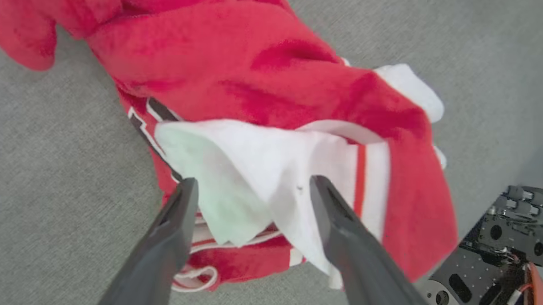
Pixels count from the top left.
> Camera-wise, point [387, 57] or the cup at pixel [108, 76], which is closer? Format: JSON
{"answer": null}
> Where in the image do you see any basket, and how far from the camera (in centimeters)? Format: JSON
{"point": null, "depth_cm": null}
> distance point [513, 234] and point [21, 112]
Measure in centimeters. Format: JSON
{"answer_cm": 66.2}
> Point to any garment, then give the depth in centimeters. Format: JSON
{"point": [246, 59], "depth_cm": 10.4}
